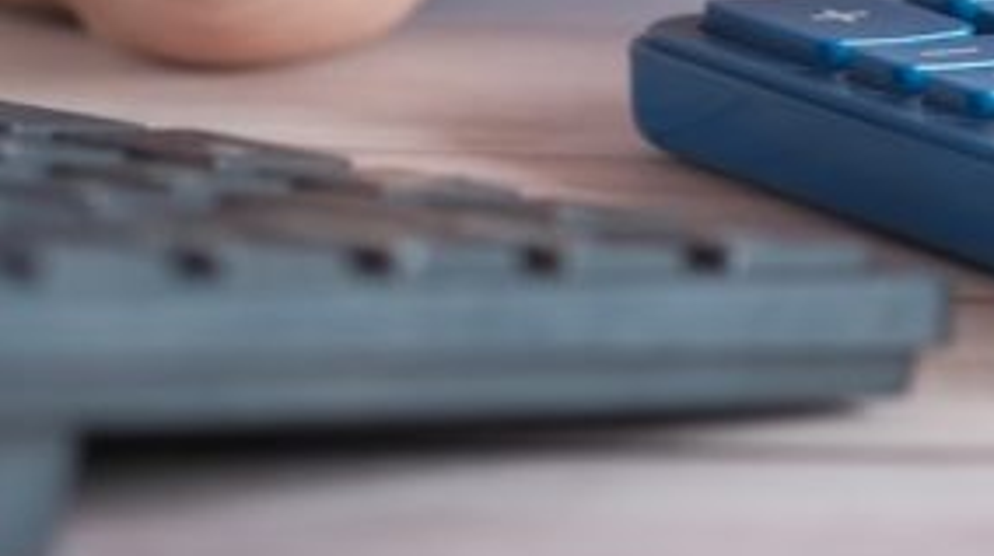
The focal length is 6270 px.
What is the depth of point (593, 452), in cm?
40.5
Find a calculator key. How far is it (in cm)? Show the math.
Position in the image: (831, 22)
Edge pixels: (712, 22), (971, 33)
Size in the image = sqrt((971 - 712)^2 + (33 - 22)^2) = 259 px
Physical size ≈ 2.0 cm
Distance = focal length * physical size / size in the image = 6270 * 2.0 / 259 = 48.4 cm
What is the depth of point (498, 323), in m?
0.393
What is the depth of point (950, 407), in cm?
41.9
